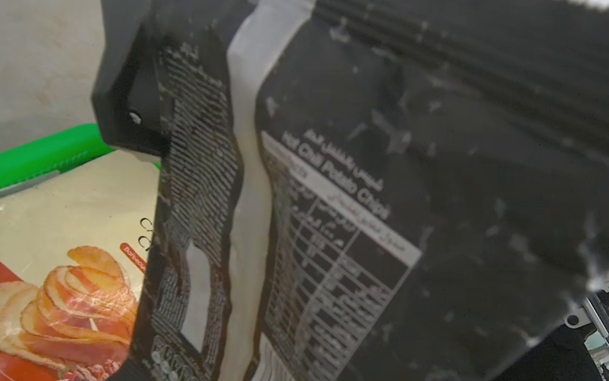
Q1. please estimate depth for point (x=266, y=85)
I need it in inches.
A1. 3.1 in

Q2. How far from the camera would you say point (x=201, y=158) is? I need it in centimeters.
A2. 10.4 cm

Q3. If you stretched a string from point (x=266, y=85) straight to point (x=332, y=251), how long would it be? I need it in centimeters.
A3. 3.5 cm

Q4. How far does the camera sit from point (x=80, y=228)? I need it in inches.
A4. 11.6 in

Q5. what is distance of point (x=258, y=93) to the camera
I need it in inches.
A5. 3.1 in

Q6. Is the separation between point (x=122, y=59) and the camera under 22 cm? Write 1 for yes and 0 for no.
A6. 1

